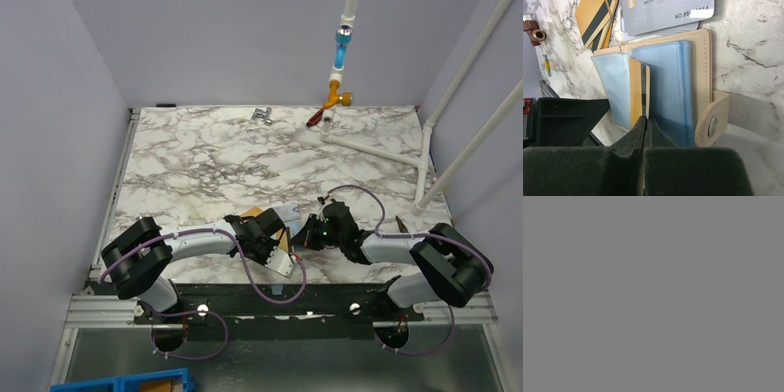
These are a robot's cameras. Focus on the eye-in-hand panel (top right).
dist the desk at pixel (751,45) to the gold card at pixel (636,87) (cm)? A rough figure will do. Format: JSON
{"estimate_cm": 10}
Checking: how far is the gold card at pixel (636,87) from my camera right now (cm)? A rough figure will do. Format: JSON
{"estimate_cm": 16}
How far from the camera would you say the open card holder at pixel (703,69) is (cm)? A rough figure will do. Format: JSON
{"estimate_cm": 11}
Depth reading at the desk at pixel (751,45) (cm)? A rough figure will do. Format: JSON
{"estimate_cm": 9}
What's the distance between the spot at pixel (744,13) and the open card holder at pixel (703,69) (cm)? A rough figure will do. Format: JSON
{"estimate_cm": 4}
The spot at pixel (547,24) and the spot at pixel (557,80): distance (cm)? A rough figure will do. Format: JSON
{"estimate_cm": 14}
